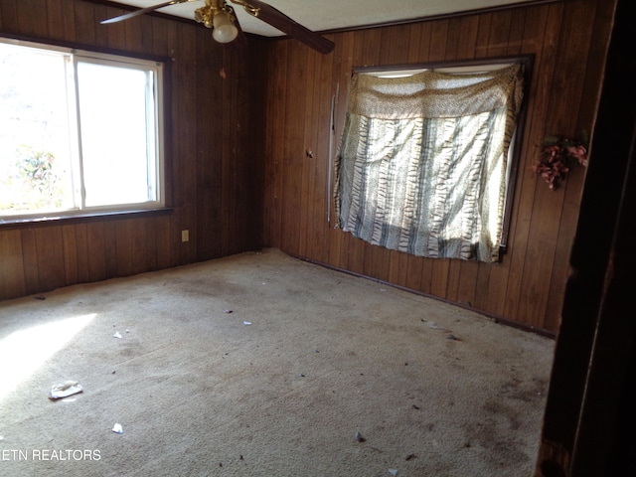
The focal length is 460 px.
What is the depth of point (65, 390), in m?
2.404
